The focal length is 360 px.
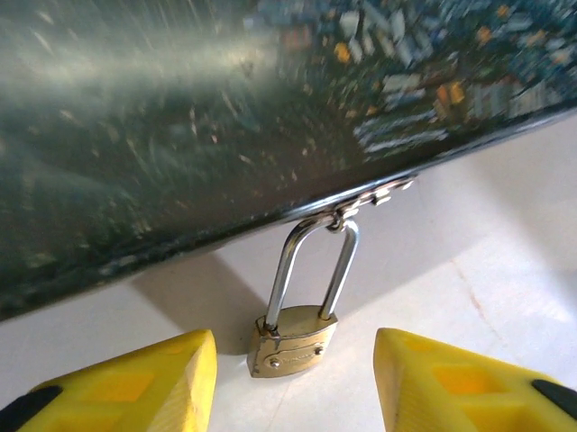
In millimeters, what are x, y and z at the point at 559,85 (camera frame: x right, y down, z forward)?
(80, -38, 104)

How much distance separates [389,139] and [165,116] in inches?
1.73

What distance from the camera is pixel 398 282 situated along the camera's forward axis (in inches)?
6.90

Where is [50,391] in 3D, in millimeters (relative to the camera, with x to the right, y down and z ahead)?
(-43, 32, 63)

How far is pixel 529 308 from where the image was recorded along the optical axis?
0.214 m

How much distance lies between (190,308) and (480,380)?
9.8cm

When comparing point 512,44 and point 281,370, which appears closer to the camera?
point 512,44

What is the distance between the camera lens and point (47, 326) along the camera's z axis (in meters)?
0.113

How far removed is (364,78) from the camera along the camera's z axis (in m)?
0.073

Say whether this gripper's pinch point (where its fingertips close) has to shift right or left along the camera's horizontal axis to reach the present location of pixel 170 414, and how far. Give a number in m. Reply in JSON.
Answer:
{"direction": "left", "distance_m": 0.023}

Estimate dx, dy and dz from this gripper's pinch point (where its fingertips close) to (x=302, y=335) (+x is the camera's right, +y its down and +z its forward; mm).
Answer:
(3, 7, 29)

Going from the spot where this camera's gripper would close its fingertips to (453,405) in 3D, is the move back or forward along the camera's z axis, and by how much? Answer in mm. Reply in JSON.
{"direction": "back", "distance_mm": 36}

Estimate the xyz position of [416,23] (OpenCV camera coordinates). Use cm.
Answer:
(3.0, -4.5, 8.3)

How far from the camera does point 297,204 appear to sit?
6.2 centimetres

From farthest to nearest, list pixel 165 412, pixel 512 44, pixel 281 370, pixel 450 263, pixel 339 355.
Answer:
pixel 450 263 → pixel 339 355 → pixel 281 370 → pixel 512 44 → pixel 165 412

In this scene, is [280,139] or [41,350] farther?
[41,350]

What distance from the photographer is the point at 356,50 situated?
2.89 inches

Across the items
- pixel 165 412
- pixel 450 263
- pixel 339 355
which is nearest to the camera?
pixel 165 412

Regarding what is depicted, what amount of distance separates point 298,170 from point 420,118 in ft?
0.111

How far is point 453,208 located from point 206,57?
0.584 ft

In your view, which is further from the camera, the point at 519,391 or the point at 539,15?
the point at 539,15

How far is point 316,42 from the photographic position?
7.0 cm

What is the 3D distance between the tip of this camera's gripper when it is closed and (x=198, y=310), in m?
0.054

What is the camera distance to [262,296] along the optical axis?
0.476 ft

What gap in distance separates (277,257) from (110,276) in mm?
104

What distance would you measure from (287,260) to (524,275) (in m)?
0.184

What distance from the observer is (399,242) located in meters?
0.180
